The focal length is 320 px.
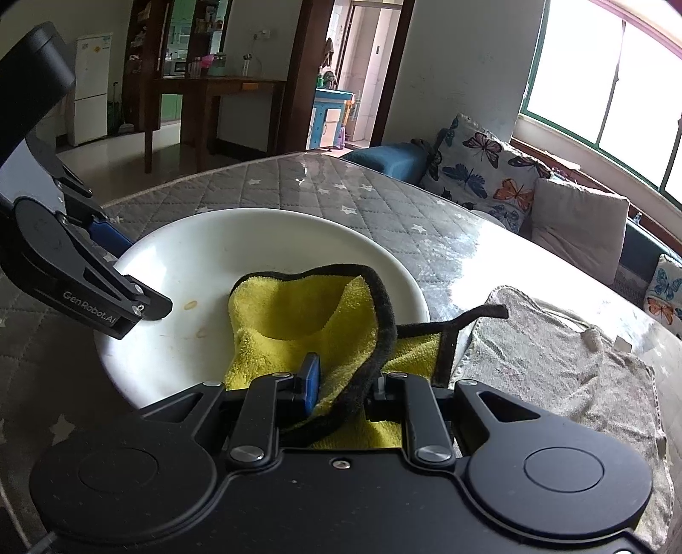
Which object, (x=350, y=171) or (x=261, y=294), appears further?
(x=350, y=171)

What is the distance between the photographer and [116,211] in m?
0.324

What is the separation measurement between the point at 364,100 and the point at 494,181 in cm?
289.4

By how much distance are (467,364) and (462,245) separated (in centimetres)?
22.7

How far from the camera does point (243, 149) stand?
2474 millimetres

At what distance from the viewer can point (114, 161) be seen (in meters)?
2.228

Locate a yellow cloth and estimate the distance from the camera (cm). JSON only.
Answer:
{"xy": [299, 315], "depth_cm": 20.9}

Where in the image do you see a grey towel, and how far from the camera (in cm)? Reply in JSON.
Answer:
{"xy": [554, 362], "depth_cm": 25.7}

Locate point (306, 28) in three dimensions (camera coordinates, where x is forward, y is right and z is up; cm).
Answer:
(175.2, -25.0, 183.2)

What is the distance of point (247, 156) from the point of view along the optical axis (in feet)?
8.118

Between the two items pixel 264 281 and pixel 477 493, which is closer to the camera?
pixel 477 493

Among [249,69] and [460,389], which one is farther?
[249,69]

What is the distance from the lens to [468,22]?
1297 mm

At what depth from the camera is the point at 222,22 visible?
2.135 metres

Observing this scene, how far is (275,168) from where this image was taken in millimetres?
532

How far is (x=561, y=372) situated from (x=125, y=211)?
524mm

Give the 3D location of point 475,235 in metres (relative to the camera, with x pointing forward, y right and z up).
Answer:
(0.463, 0.211, 0.073)

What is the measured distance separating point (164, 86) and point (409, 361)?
101.25 inches

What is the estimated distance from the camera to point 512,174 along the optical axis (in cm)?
138.2
